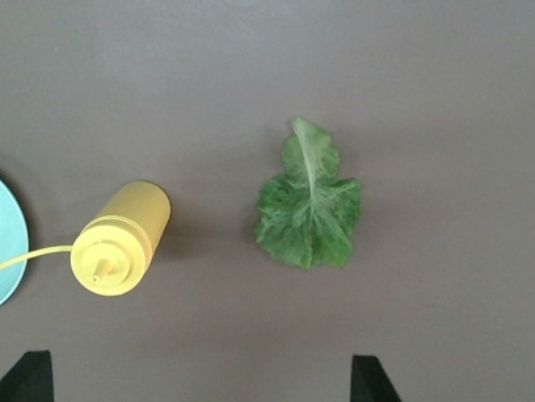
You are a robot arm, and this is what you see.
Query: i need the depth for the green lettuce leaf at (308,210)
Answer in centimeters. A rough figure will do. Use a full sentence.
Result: In this image, the depth of the green lettuce leaf at (308,210) is roughly 55 centimeters.
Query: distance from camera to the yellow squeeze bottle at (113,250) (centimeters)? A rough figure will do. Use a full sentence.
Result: The z-distance from the camera to the yellow squeeze bottle at (113,250) is 40 centimeters.
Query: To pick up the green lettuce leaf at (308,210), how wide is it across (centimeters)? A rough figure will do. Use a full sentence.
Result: The real-world width of the green lettuce leaf at (308,210) is close to 11 centimeters.
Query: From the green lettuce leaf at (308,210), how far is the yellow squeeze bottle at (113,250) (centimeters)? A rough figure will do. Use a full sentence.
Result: The vector from the green lettuce leaf at (308,210) to the yellow squeeze bottle at (113,250) has a length of 23 centimeters.
